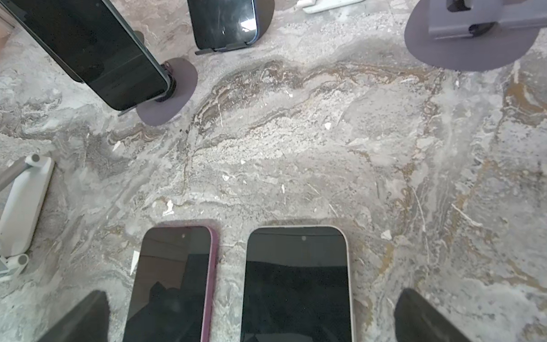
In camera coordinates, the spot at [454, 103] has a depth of 0.21 meters.
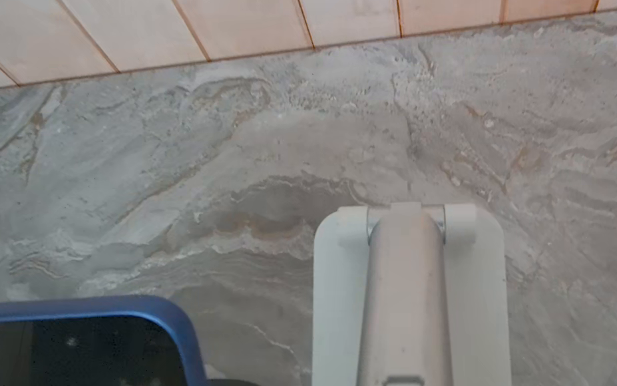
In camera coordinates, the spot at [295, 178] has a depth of 0.27 meters.
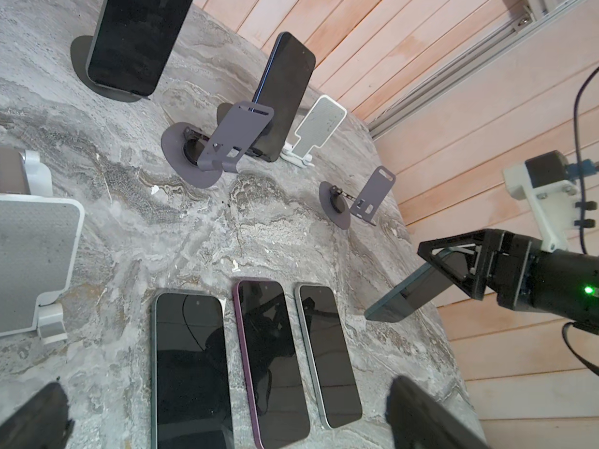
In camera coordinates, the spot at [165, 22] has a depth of 0.28 meters.
